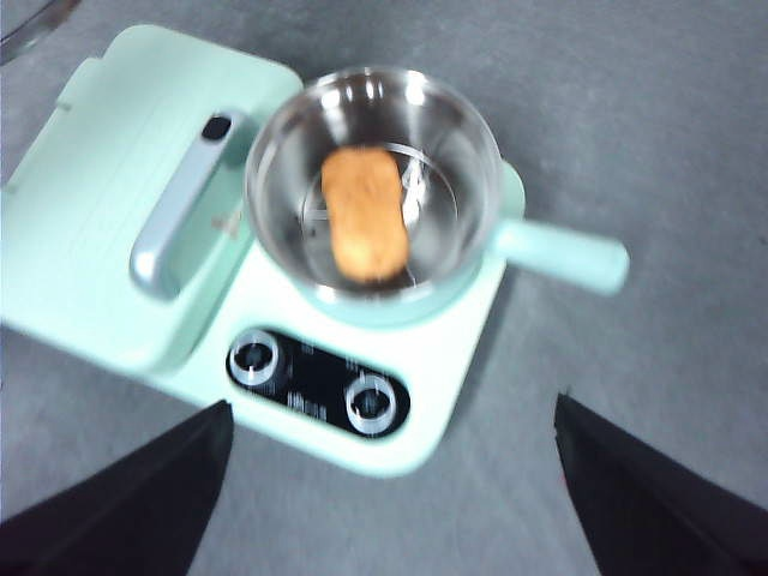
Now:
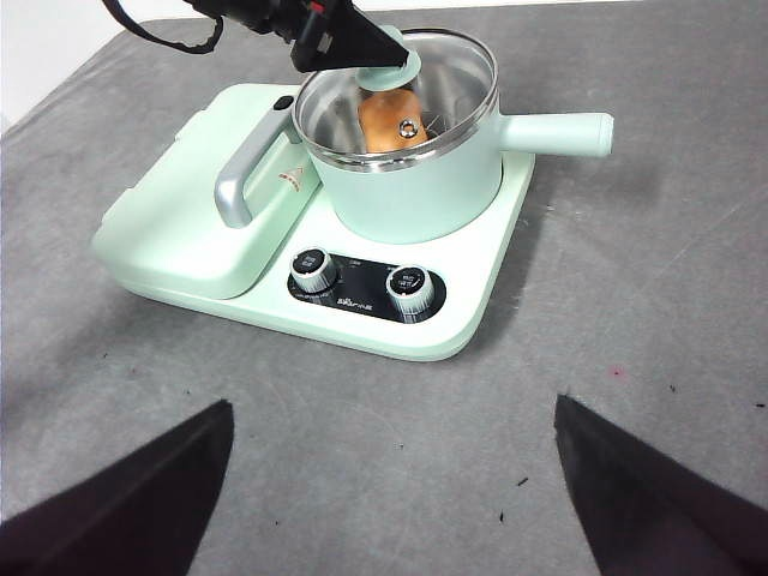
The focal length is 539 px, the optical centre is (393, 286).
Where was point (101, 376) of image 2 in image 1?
[1, 416]
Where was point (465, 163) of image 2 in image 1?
[451, 283]
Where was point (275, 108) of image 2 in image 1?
[205, 135]
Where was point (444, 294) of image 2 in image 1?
[408, 406]
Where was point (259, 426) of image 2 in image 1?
hidden
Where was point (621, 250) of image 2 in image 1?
[591, 333]
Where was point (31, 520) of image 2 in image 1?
on the gripper
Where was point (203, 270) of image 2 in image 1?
[121, 355]
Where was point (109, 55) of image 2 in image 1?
out of view
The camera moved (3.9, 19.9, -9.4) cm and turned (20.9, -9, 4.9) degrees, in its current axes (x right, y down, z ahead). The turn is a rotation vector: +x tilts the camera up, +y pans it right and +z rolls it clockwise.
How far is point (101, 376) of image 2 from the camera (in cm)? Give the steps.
Same point in image 1: (1, 416)
Lens distortion: small
Corrected for the turn = (1, 416) rotated by (-20.9, 9, -4.9) degrees = (85, 663)
Shift in y = 663 - 376 = 287 px
Pixels from centre = 663 - 286 = 377 px
Depth = (focal length × move down - pixels from centre × move ahead) / shift = (539 × 19.9 - 377 × (-9.4)) / 287 = (10726.1 - (-3543.8)) / 287 = 14269.9 / 287 = 49.7 cm
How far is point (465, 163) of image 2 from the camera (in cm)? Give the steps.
Same point in image 1: (451, 283)
Lens distortion: small
Corrected for the turn = (451, 283) rotated by (-20.9, 9, -4.9) degrees = (555, 482)
Shift in y = 482 - 163 = 319 px
Pixels from centre = 482 - 286 = 196 px
Depth = (focal length × move down - pixels from centre × move ahead) / shift = (539 × 19.9 - 196 × (-9.4)) / 319 = (10726.1 - (-1842.4)) / 319 = 12568.5 / 319 = 39.4 cm
